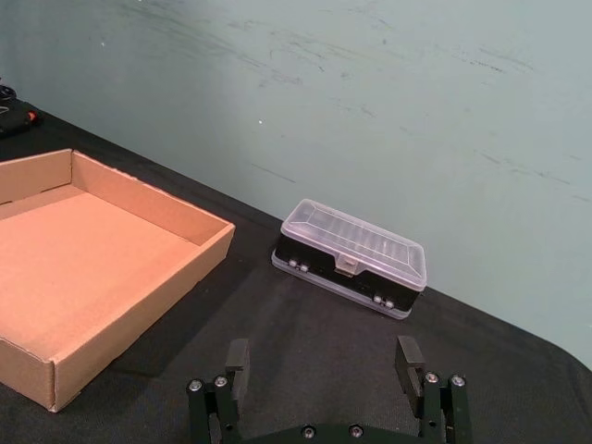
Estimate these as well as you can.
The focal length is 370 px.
### Check whether the distance from the camera to the spot at pixel <43, 314> is below 170 mm.
no

### Check whether the distance from the camera to the spot at pixel <500, 15> is below 300 mm.
no

### Check whether the distance from the camera to the spot at pixel <553, 408> is below 770 mm.
yes

